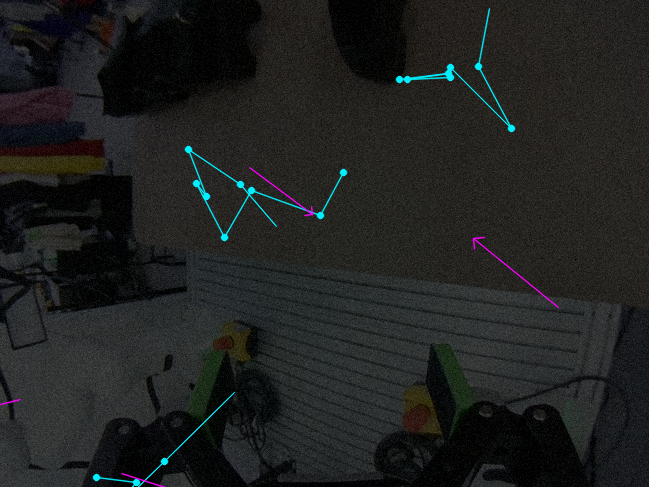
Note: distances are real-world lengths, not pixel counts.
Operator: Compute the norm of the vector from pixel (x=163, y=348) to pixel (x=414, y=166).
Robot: Around 72.6 centimetres, point to point.
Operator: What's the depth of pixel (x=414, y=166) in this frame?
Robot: Close to 46.2 centimetres.
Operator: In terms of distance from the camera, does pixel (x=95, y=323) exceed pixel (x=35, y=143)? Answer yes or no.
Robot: no
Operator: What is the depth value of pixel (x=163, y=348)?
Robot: Looks like 83.6 centimetres.
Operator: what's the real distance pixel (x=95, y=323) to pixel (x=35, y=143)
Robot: Approximately 111.6 centimetres.
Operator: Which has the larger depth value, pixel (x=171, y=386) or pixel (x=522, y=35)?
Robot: That would be pixel (x=171, y=386).
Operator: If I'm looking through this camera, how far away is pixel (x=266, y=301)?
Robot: It's roughly 85.5 centimetres from the lens.
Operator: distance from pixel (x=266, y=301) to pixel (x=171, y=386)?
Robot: roughly 50.5 centimetres
